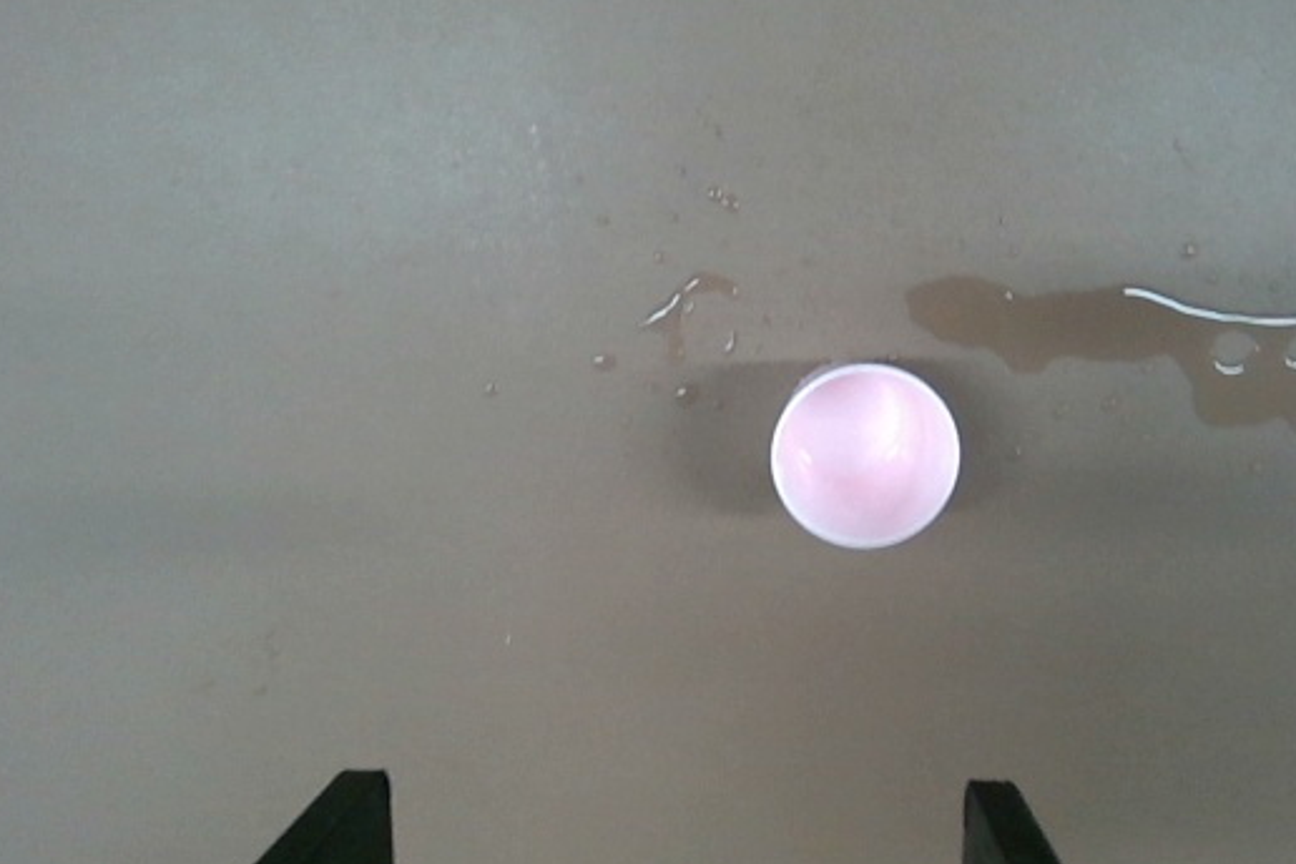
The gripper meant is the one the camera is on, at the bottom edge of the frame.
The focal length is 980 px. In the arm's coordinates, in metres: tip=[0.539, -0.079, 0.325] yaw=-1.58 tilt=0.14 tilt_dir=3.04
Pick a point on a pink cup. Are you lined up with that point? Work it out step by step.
Pink cup: pixel (865, 455)
Going straight down, the gripper lands at: (729, 443)
Offset right in the picture ≈ 0.062 m
Offset up in the picture ≈ 0.004 m
Picture right, in the arm's axes = (cos(yaw), sin(yaw)) = (cos(-1.58), sin(-1.58)) = (-0.009, -1.000)
Picture up, in the arm's axes = (-sin(yaw), cos(yaw)) = (1.000, -0.009)
Move = offset right × picture right + offset up × picture up = 0.062 × (-0.009, -1.000) + 0.004 × (1.000, -0.009) = (0.003, -0.062) m
New position = tip + move = (0.539, -0.079) + (0.003, -0.062) = (0.542, -0.141) m
Length of the move = √(0.003² + (-0.062)²) = 0.062 m
Lined up (within 0.02 m)? 0.062 ≥ 0.02, so no
